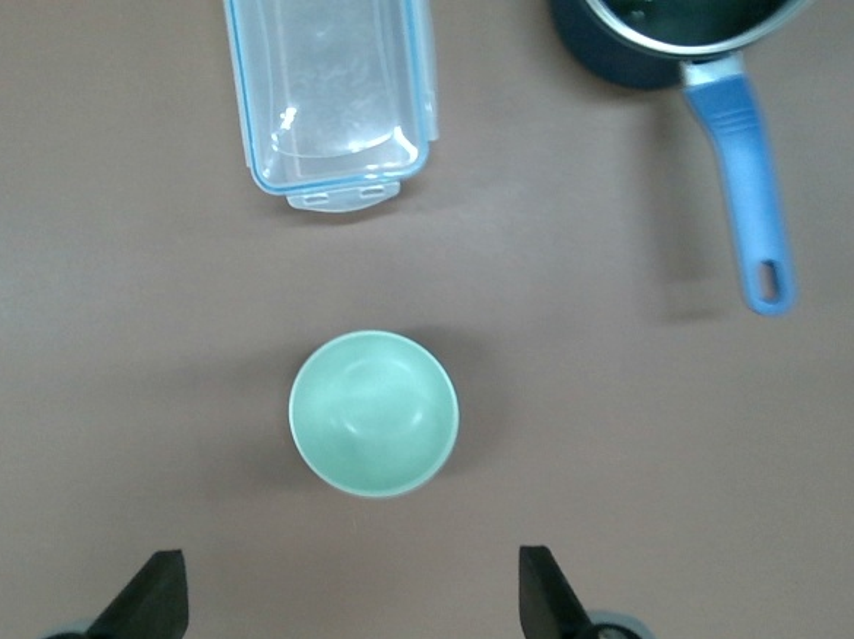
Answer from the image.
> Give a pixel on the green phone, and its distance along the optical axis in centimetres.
Not in the image.
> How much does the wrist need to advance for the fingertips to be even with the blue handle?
21.0 cm.
